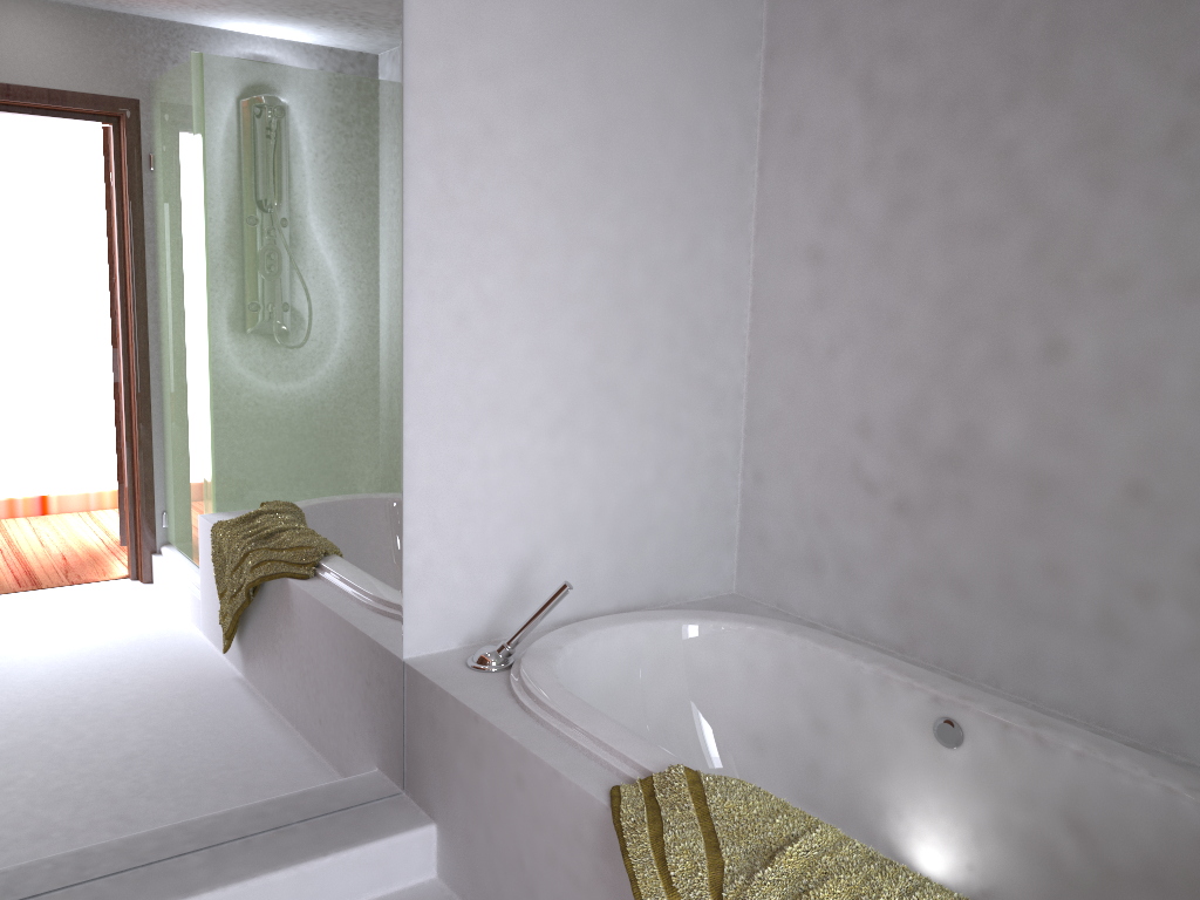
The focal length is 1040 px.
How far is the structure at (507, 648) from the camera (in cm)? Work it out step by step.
Edge pixels: (470, 668), (572, 587)
Actual span ≈ 29.8 cm
Apparent span = √((572 - 470)² + (668 - 587)²) = 130 px
Distance = focal length × actual span / apparent span = 1040 × 29.8 / 130 = 238.4 cm
